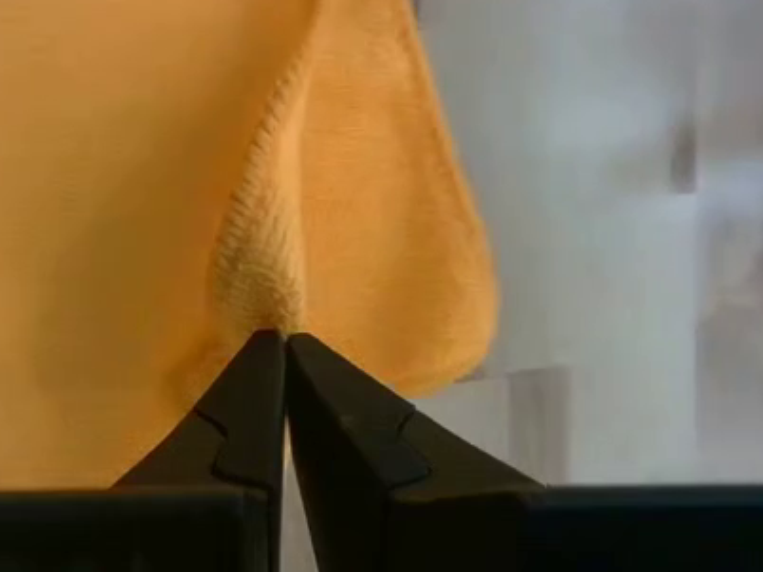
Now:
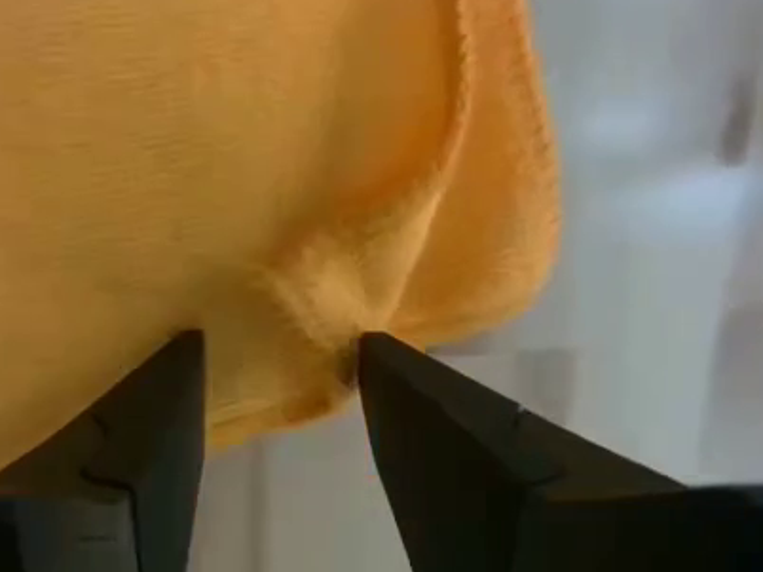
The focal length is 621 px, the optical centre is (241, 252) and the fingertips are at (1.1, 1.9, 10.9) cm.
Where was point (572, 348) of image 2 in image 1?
[566, 365]
